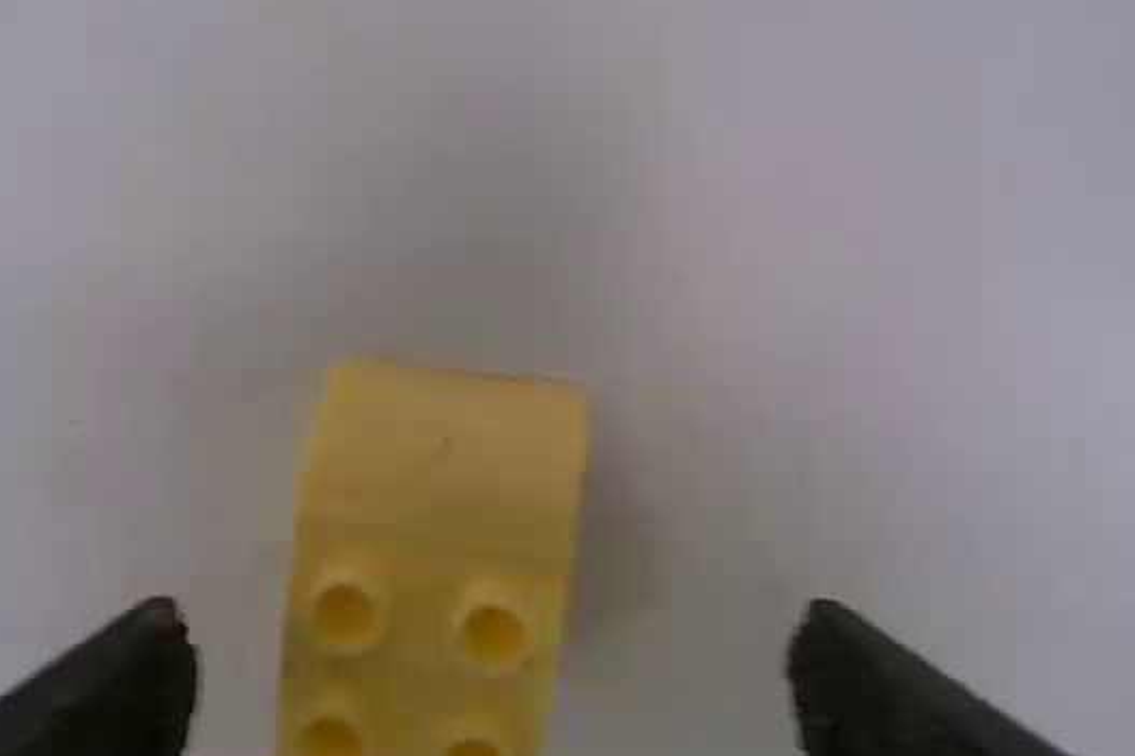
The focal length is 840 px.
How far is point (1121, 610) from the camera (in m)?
0.115
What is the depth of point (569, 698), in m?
0.119
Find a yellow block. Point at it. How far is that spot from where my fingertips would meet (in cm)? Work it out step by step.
Where the fingertips would meet: at (488, 647), depth ≈ 9.5 cm
Yellow block: at (433, 550), depth ≈ 8.2 cm
Ahead = object depth − fingertip depth = 8.2 − 9.5 = -1.3 cm
Right of the fingertips ≈ -0.5 cm
Down from the fingertips ≈ -1.4 cm
Total distance = √(ahead² + right² + down²) = √((-1.3)² + (-0.5)² + (-1.4)²) = 2.0 cm
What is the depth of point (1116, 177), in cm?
10.5
